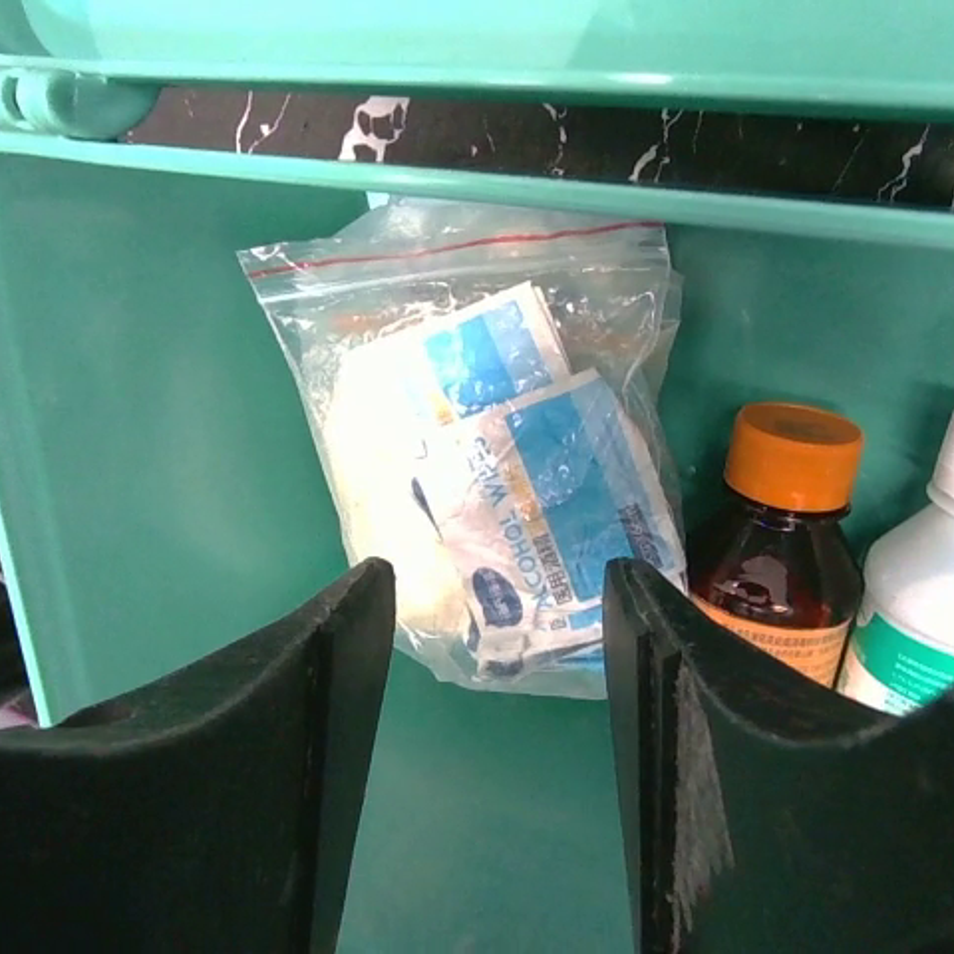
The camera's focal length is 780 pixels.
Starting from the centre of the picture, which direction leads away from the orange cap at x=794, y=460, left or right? left
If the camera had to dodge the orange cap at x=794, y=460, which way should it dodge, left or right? left
